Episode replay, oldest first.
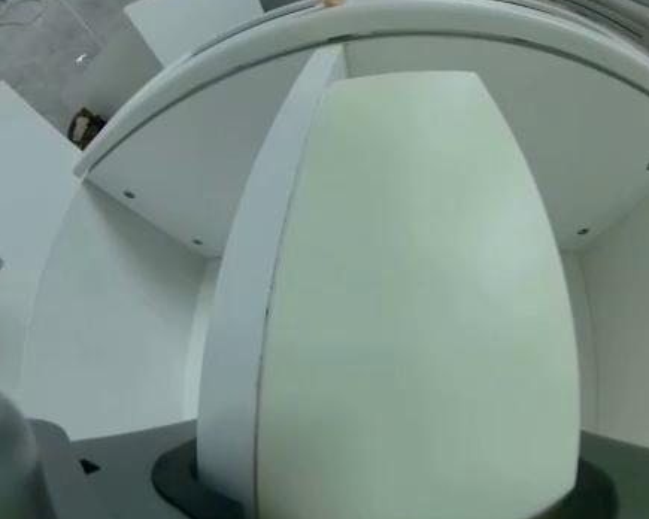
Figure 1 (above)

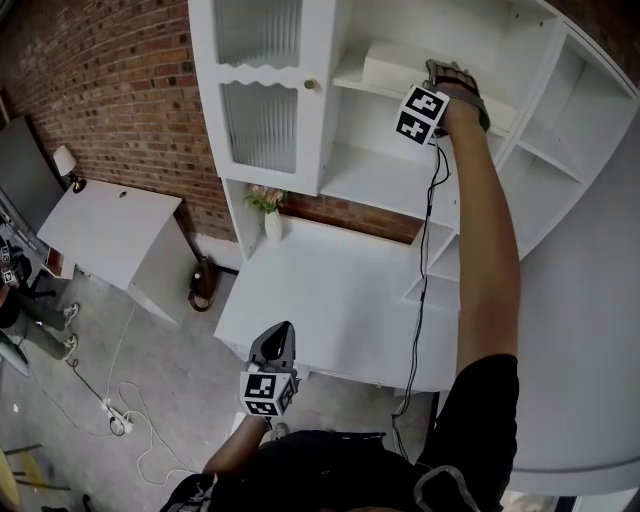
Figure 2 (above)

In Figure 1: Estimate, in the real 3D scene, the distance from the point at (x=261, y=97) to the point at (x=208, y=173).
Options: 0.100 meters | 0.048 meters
0.100 meters
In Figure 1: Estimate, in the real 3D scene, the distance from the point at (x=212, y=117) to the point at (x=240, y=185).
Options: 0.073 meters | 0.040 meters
0.073 meters
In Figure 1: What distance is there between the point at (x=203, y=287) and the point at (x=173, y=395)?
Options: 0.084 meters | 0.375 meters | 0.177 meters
0.177 meters
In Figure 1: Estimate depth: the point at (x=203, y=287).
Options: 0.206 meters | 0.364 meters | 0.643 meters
0.364 meters
